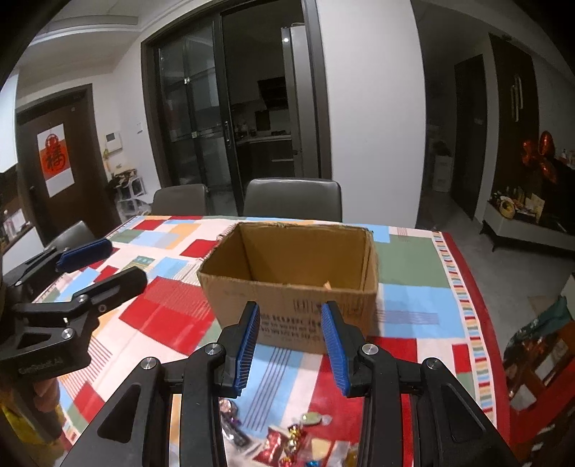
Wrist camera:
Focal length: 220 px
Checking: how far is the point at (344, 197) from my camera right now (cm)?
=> 140
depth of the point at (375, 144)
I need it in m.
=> 1.15
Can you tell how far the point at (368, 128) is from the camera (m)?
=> 1.10
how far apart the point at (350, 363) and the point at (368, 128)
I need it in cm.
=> 134
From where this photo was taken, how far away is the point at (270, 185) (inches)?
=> 31
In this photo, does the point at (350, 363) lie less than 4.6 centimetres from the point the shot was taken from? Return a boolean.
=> false
